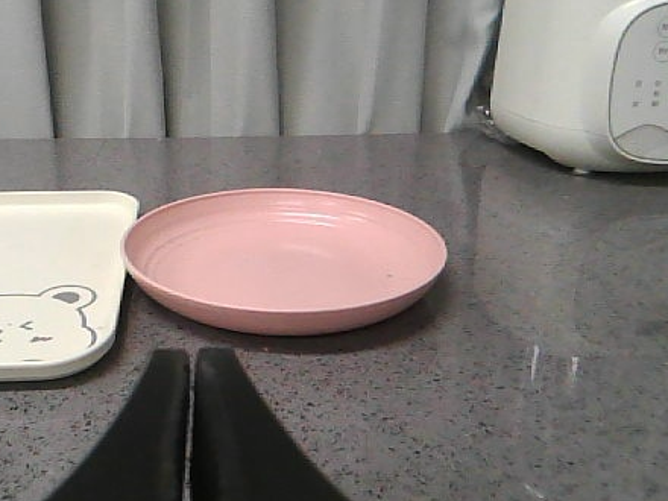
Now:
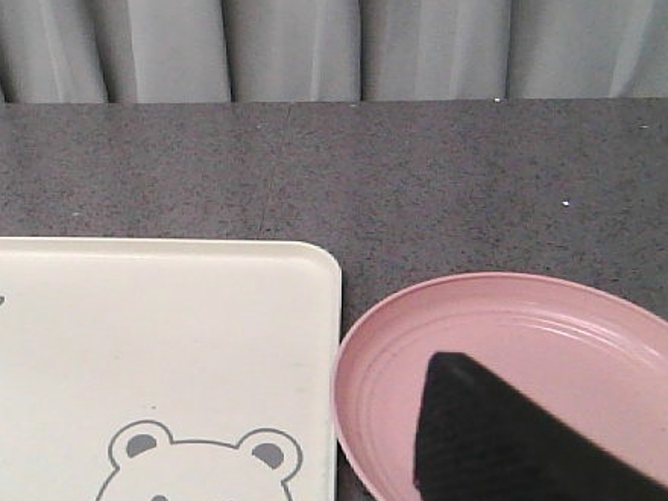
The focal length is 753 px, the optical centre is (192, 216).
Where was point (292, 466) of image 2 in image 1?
[87, 301]
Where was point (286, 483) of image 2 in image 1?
[81, 309]
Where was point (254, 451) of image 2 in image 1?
[54, 296]
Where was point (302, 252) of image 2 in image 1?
[107, 200]
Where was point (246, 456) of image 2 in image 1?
[47, 299]
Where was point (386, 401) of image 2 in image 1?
[169, 264]
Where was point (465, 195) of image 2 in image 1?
[244, 179]
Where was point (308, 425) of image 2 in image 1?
[103, 281]
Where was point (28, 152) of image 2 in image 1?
out of view
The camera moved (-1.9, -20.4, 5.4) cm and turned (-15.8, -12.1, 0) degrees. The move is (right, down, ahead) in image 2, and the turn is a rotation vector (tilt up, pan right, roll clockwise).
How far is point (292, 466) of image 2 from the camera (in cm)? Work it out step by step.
Match in image 1: (87, 301)
Lens distortion: small
Without the rotation = (87, 301) rotated by (15.8, 12.1, 0) degrees = (248, 91)
Disparity in y = 91 - 466 = -375 px
Pixels from centre = 91 - 216 = -125 px
Depth = (focal length · move down - pixels from centre · move ahead) / disparity = (753 · (-20.4) - (-125) · 5.4) / (-375) = (-15361.2 - (-675)) / (-375) = -14686.2 / (-375) = 39.2 cm
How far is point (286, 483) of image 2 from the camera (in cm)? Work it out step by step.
Match in image 1: (81, 309)
Lens distortion: small
Without the rotation = (81, 309) rotated by (15.8, 12.1, 0) degrees = (242, 99)
Disparity in y = 99 - 483 = -384 px
Pixels from centre = 99 - 216 = -117 px
Depth = (focal length · move down - pixels from centre · move ahead) / disparity = (753 · (-20.4) - (-117) · 5.4) / (-384) = (-15361.2 - (-631.8)) / (-384) = -14729.4 / (-384) = 38.4 cm
